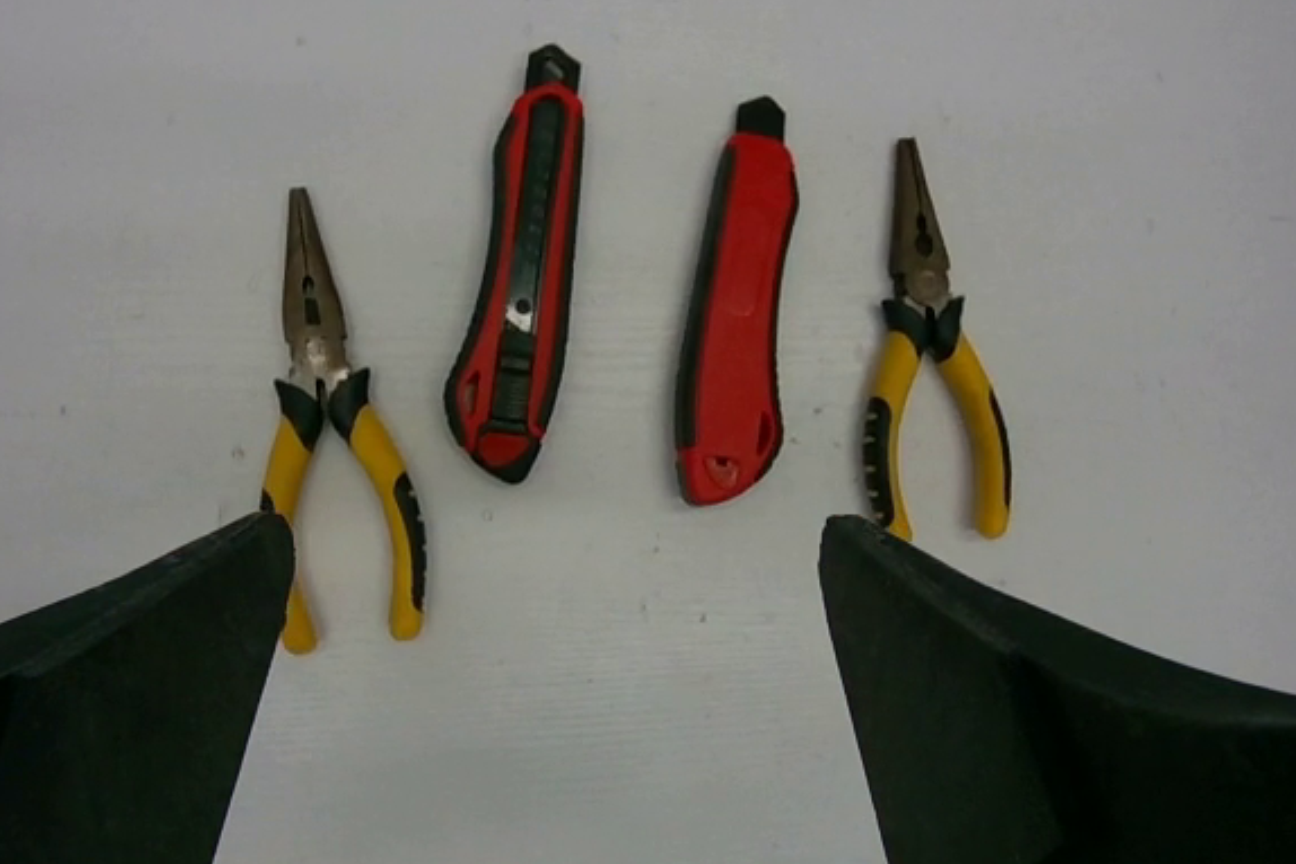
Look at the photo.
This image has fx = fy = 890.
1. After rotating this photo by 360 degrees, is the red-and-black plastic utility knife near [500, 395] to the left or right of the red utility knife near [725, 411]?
left
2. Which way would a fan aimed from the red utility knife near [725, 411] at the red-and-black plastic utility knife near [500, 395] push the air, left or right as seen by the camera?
left
